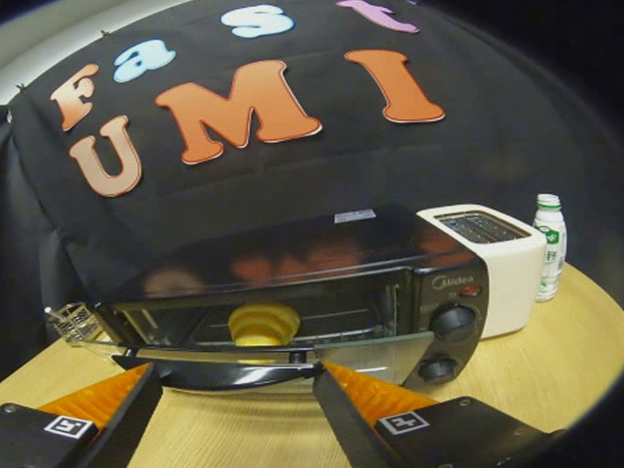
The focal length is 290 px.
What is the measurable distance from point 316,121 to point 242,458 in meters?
0.918

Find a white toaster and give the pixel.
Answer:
[495, 266]

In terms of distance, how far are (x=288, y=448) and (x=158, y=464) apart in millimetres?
162

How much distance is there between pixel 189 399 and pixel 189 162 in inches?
34.27

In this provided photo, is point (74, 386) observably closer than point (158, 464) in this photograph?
No

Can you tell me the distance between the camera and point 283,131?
859 millimetres

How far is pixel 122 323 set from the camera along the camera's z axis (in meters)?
0.262

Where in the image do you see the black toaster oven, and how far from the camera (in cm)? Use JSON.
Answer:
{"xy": [300, 292], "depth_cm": 22.5}

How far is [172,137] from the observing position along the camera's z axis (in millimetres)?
890

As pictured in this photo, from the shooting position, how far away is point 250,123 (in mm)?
854

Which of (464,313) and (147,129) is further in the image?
(147,129)

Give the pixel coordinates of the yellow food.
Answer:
(264,323)

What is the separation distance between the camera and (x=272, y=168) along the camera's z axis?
36.06 inches

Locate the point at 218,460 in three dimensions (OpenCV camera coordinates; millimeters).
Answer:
(-82, 282, 210)

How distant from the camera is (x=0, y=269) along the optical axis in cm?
83.5

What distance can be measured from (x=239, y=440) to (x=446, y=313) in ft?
0.886

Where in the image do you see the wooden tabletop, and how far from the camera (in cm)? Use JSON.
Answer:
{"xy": [230, 461], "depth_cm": 20.9}

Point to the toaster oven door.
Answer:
(230, 370)

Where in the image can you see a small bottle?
(549, 249)

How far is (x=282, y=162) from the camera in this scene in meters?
0.904

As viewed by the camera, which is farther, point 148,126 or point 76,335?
point 148,126

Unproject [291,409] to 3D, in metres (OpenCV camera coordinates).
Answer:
(-0.012, 0.238, 0.287)

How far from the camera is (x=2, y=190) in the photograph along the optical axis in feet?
2.719
